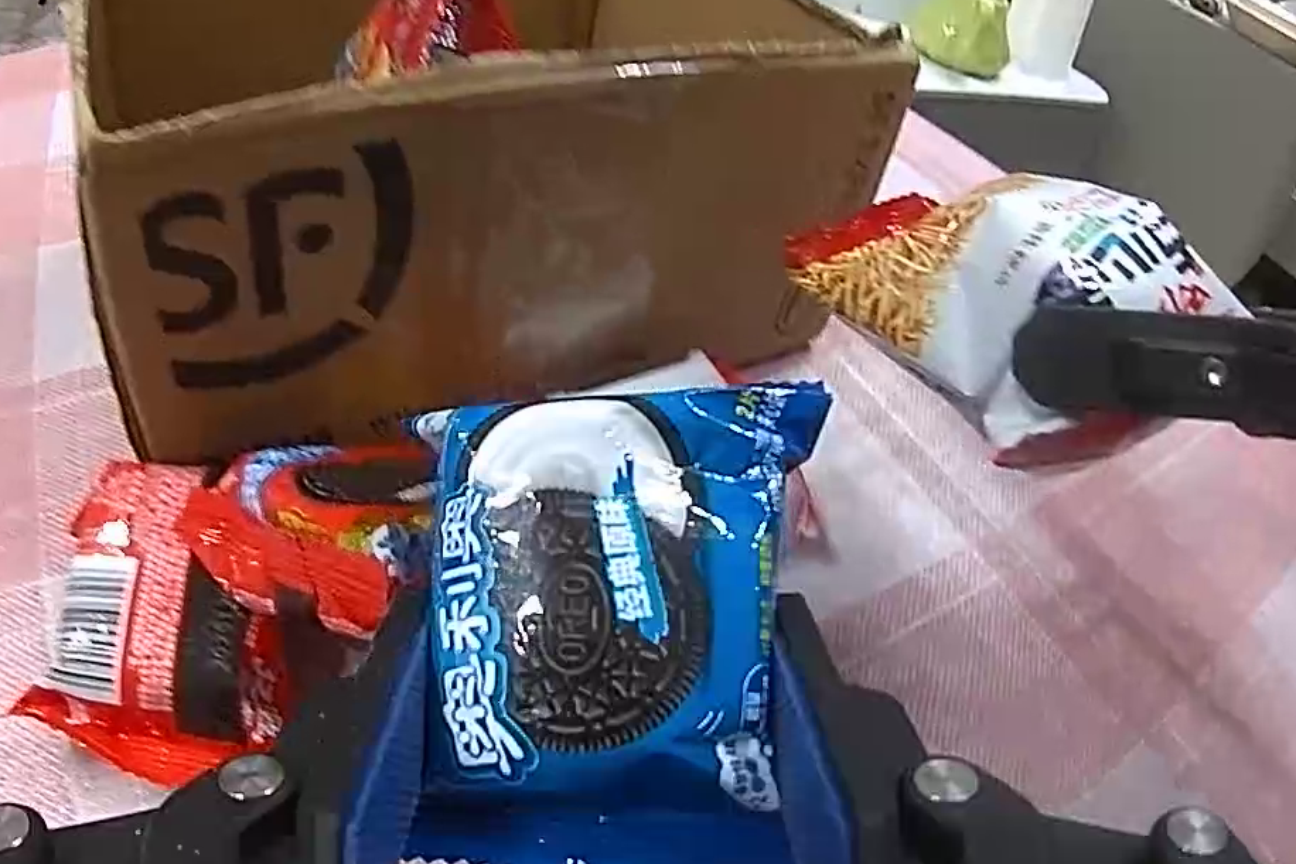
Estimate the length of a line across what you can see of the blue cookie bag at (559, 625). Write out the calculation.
Physical size ≈ 4.3 cm
Endpoints: (429, 621), (771, 634)
Size in the image = sqrt((771 - 429)^2 + (634 - 621)^2) = 342 px
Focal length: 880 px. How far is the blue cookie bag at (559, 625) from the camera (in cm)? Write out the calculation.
Distance from the camera = focal length * physical size / size in the image = 880 * 4.3 / 342 = 11.1 cm
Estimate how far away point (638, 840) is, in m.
0.10
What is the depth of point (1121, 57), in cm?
123.1
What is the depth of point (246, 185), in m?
0.17
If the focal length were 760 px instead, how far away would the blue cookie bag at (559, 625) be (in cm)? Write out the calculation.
Distance from the camera = focal length * physical size / size in the image = 760 * 4.3 / 342 = 9.6 cm
